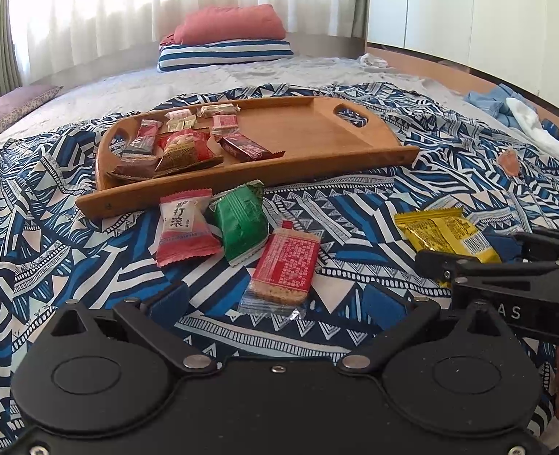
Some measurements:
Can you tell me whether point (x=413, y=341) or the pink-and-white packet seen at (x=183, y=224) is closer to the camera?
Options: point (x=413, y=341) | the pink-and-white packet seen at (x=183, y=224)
point (x=413, y=341)
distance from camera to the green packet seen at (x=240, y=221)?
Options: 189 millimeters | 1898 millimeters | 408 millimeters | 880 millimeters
189 millimeters
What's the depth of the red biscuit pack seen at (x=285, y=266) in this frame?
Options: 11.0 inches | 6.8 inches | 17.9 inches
6.8 inches
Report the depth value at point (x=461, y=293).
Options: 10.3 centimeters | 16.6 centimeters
10.3 centimeters
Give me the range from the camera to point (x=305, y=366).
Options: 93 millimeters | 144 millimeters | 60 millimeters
60 millimeters
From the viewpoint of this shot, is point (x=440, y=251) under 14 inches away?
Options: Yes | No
Yes
